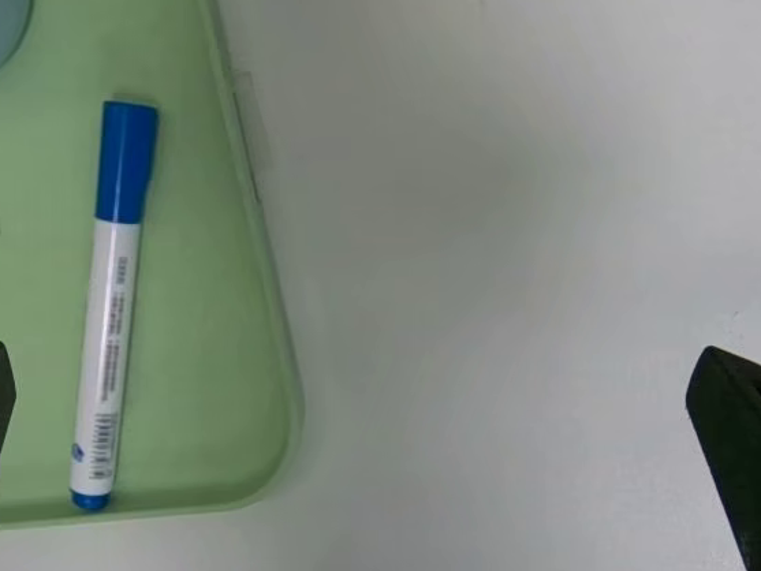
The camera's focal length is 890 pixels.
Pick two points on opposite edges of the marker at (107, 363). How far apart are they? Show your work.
Actual size ≈ 14.4 cm
Endpoints: (93, 510), (132, 102)
Apparent size = sqrt((132 - 93)^2 + (510 - 102)^2) = 410 px
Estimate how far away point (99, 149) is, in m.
0.307
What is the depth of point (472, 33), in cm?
25.3
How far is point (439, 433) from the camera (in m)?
0.285
